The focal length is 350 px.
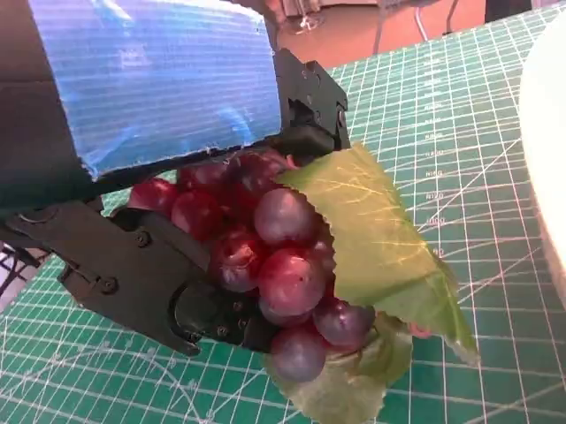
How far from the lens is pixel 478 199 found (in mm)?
146

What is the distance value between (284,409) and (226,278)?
0.056 meters

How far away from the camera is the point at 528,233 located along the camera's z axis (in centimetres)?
12.5

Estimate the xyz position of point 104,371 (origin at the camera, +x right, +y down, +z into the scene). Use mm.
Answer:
(-81, 72, 157)

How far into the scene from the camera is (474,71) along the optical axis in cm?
22.2

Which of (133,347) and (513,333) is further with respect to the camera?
(133,347)

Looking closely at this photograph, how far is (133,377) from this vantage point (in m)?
0.148

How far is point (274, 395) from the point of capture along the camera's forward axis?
119 millimetres

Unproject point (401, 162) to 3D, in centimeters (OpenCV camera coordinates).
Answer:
(6.3, -2.8, 18.4)

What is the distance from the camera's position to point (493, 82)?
0.671 ft

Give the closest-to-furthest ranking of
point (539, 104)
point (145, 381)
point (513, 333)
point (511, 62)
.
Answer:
1. point (539, 104)
2. point (513, 333)
3. point (145, 381)
4. point (511, 62)

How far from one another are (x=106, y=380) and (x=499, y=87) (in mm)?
256

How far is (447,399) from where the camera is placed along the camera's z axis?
9.8 centimetres

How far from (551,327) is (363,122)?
0.523 ft

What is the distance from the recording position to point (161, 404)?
0.134m

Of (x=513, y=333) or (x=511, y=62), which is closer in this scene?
(x=513, y=333)

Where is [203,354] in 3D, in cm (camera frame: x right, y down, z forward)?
(-3.2, 5.8, 14.3)

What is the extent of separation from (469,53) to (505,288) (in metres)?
0.196

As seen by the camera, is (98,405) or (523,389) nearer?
(523,389)

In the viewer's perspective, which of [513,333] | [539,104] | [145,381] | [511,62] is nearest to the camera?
[539,104]

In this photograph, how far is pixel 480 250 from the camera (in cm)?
12.8

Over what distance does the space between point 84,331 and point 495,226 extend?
7.98 inches

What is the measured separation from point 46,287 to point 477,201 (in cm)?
26.0
